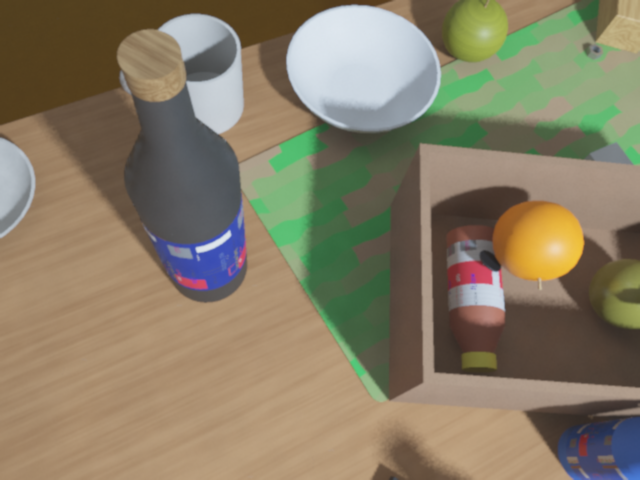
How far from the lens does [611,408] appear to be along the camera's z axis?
0.47 m

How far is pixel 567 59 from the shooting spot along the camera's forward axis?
68.3 centimetres

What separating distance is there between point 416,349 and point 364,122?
285 millimetres

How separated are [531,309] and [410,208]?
0.17 metres

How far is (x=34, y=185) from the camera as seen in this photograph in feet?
1.75

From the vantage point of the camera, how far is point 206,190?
13.68 inches

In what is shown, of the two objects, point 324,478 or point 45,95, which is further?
point 45,95

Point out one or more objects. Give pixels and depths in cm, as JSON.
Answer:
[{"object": "coin", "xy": [490, 261], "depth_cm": 50.3}, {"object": "bowl", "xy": [363, 69], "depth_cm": 64.3}]

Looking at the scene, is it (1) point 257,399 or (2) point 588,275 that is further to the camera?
(2) point 588,275

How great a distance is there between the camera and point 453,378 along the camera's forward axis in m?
0.40

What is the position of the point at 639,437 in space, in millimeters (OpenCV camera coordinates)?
(235, 145, 408)

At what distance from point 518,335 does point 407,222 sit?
0.16 m

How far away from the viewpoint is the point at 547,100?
2.151 ft

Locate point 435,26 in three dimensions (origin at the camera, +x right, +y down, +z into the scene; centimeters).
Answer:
(14.3, -26.4, 68.7)

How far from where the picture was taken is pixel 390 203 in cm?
58.4

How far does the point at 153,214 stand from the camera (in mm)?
355

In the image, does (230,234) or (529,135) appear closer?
(230,234)

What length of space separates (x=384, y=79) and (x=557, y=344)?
1.121 ft
